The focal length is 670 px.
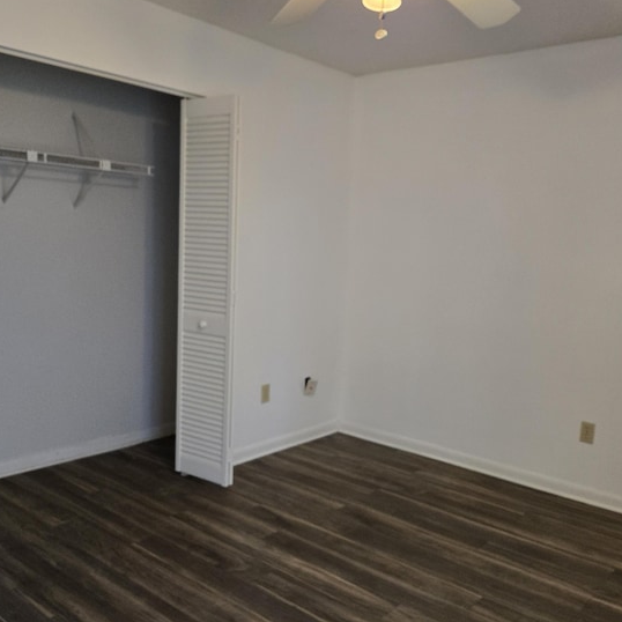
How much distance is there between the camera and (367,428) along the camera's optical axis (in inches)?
178

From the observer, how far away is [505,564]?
2.84 meters

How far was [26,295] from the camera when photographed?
362 cm

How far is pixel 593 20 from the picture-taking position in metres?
3.12

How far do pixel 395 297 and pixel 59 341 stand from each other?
206cm

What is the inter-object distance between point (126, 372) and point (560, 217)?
8.90 ft

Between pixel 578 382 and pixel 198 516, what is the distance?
6.93ft

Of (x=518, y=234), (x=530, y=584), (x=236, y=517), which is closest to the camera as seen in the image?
(x=530, y=584)

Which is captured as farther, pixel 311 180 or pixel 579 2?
pixel 311 180

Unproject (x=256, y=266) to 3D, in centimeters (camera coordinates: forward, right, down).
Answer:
(396, -32, -26)

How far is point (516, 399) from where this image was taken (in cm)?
382

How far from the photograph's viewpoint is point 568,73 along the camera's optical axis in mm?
3539

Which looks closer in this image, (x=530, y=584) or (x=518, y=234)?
(x=530, y=584)

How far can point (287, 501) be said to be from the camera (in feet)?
11.2

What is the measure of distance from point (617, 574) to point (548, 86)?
8.10ft

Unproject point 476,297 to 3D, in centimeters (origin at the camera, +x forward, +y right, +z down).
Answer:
(395, 98, -8)

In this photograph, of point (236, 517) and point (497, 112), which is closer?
point (236, 517)

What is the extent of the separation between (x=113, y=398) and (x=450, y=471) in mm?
2093

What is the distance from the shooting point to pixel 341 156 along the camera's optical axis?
14.6ft

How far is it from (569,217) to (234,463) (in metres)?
2.33

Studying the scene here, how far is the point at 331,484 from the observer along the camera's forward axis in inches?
144

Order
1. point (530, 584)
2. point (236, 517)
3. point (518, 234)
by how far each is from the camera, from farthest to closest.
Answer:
point (518, 234) → point (236, 517) → point (530, 584)

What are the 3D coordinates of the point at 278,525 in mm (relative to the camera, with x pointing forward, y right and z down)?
(3128, -155, 1012)
